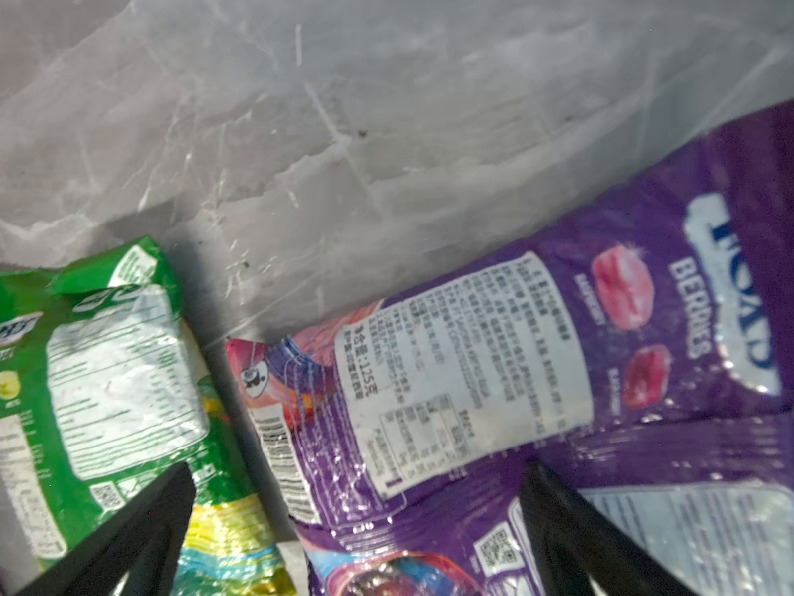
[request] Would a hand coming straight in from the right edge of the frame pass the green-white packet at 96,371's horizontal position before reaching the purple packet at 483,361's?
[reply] No
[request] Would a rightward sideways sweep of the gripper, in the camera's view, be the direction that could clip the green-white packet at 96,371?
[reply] No
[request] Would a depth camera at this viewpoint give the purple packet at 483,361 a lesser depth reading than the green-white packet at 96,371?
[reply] Yes
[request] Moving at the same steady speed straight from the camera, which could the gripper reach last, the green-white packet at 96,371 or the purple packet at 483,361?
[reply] The green-white packet
